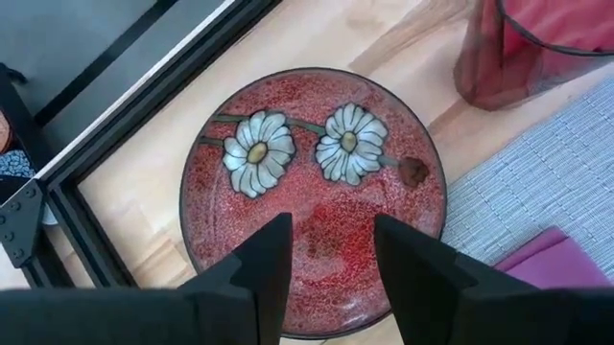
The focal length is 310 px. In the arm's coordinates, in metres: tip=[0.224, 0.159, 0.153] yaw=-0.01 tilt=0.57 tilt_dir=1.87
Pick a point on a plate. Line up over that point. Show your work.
Plate: pixel (307, 152)
Spot straight below the gripper: (358, 232)
Offset right in the image ≈ -0.041 m
Offset up in the image ≈ 0.068 m
Image right, in the arm's axes = (cos(yaw), sin(yaw)) = (cos(-0.01), sin(-0.01)) = (1.000, -0.010)
Image up, in the arm's axes = (-sin(yaw), cos(yaw)) = (0.010, 1.000)
Move = offset right × image right + offset up × image up = -0.041 × (1.000, -0.010) + 0.068 × (0.010, 1.000) = (-0.040, 0.068) m
New position = tip + move = (0.224, 0.159) + (-0.040, 0.068) = (0.184, 0.227) m
Length of the move = √((-0.040)² + 0.068²) = 0.079 m
Lined up to begin with (within 0.02 m)? 0.079 ≥ 0.02, so no
